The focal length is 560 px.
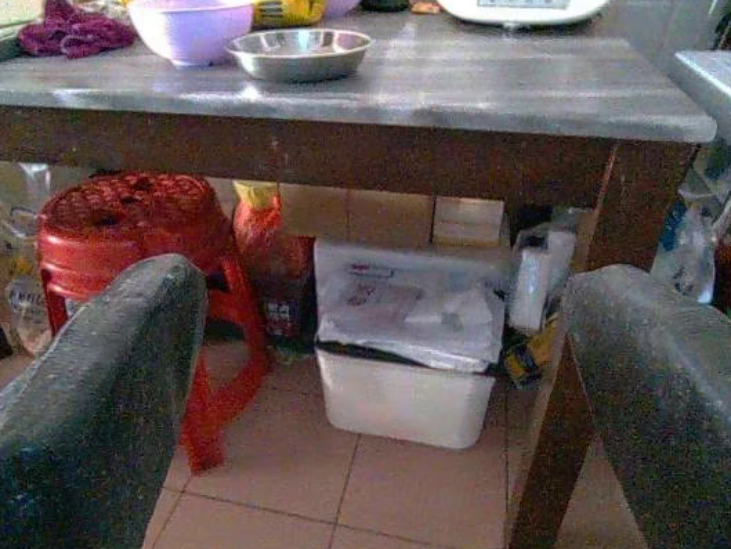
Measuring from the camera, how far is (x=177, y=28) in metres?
0.583

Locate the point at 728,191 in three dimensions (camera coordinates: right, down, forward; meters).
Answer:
(0.531, -0.121, 0.842)

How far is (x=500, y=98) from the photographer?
0.509 m

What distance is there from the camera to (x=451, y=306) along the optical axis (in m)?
0.968

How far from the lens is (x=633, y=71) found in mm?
604

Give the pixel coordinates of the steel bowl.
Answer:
[299,53]

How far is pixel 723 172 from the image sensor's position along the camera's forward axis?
90.1cm

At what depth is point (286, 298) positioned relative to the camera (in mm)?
1193

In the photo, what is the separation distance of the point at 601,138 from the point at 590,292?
1.444 feet

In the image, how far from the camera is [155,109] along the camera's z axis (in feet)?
1.756

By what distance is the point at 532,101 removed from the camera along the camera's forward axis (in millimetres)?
500

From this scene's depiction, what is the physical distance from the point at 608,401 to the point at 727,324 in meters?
0.020

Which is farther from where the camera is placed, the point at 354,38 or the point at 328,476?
the point at 328,476

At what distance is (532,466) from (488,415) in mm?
383

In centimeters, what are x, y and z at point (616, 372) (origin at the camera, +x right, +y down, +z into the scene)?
(3.7, 1.5, 8.5)

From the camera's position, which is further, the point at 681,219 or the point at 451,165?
the point at 681,219

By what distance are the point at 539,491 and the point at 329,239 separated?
1.925ft

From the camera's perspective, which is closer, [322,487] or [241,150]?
[241,150]
